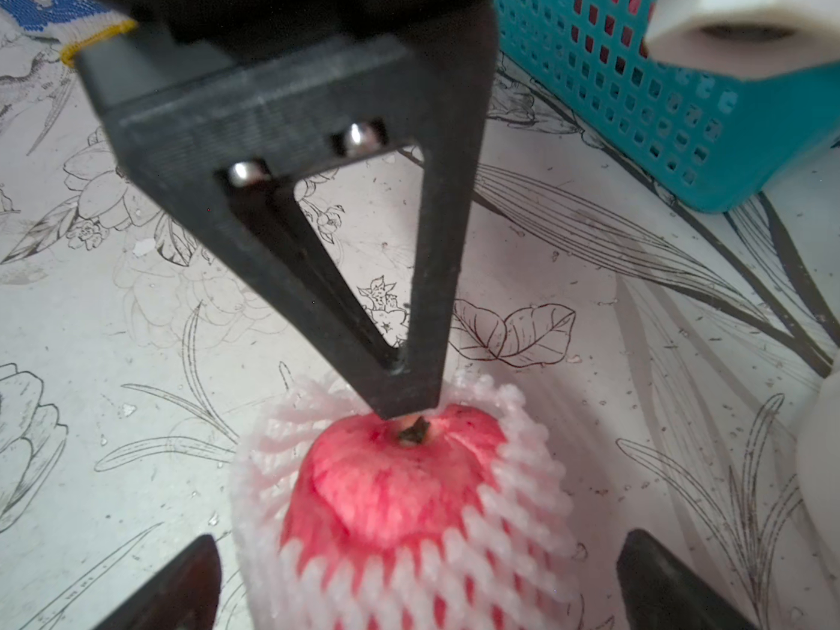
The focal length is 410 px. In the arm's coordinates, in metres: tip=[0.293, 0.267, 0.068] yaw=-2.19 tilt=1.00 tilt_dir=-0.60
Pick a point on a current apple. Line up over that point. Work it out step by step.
Current apple: pixel (399, 480)
Where the gripper would land: (421, 559)
Error right in the image ≈ -0.005 m
Error up in the image ≈ 0.015 m
Image right, in the arm's axes = (cos(yaw), sin(yaw)) = (cos(-2.19), sin(-2.19)) = (-0.580, -0.814)
Image up, in the arm's axes = (-sin(yaw), cos(yaw)) = (0.814, -0.580)
Move = error right * image right + error up * image up = -0.005 * (-0.580, -0.814) + 0.015 * (0.814, -0.580) = (0.015, -0.005) m
New position = tip + move = (0.293, 0.267) + (0.015, -0.005) = (0.308, 0.262) m
Distance to move = sqrt(0.015^2 + (-0.005)^2) = 0.016 m
Lined up before moving (within 0.02 m)? 0.016 < 0.02, so yes
